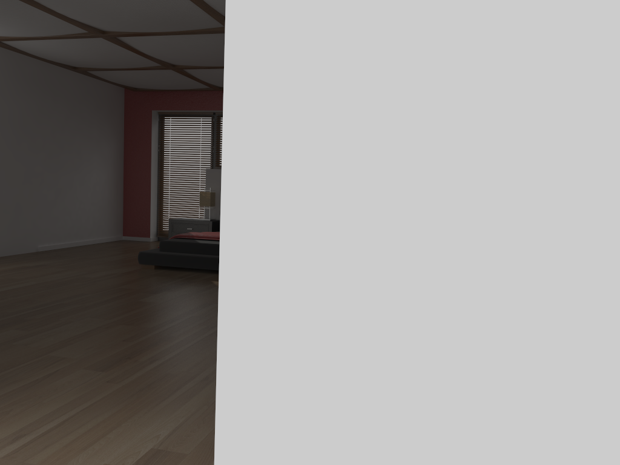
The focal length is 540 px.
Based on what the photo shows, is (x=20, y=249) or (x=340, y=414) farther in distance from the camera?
(x=20, y=249)

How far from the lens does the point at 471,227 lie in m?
1.33

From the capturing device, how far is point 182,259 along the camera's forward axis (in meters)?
5.77

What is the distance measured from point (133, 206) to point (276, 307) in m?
7.81

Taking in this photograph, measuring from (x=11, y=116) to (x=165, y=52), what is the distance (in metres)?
2.24

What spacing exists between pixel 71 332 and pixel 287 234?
2.44 metres

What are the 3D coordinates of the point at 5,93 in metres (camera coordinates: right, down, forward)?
(-3.60, -1.64, 6.34)

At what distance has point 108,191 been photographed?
8384 mm

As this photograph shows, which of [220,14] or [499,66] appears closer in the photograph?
[499,66]

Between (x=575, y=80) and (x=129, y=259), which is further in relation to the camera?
(x=129, y=259)

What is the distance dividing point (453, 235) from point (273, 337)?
0.55 metres

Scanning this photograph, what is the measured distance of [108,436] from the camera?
1979 mm

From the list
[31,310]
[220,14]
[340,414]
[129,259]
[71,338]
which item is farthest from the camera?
[129,259]

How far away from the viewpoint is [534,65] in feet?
4.16

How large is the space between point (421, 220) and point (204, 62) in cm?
532

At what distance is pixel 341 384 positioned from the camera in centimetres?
144

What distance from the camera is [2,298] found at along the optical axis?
4201 millimetres

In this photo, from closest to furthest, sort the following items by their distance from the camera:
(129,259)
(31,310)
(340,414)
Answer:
(340,414)
(31,310)
(129,259)

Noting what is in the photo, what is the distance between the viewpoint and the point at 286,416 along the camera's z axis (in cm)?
148

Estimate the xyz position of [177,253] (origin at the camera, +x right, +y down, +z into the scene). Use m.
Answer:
(-1.44, 0.23, 5.83)

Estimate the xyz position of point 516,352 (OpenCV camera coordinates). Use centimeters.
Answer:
(51, 29, 132)

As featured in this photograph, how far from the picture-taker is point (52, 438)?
1953mm

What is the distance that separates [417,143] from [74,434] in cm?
163
